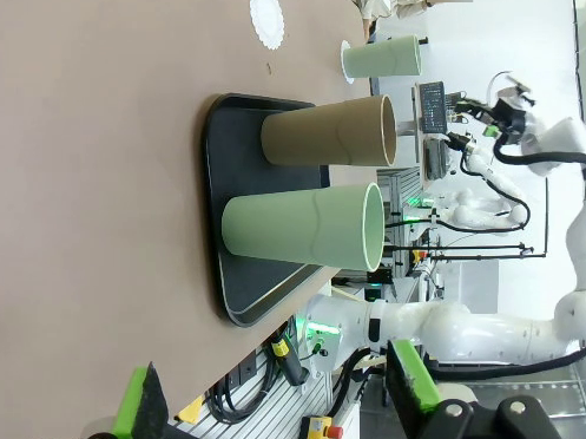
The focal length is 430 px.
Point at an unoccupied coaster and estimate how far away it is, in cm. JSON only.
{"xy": [268, 20], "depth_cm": 56.0}
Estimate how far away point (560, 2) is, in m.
2.285
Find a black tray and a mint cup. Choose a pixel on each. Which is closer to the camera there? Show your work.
Black tray: pixel (252, 284), depth ≈ 51.6 cm
Mint cup: pixel (330, 227), depth ≈ 38.9 cm
Comparison: 38.9 < 51.6
Closer: mint cup
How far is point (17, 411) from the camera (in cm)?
22.3
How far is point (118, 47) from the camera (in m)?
0.316
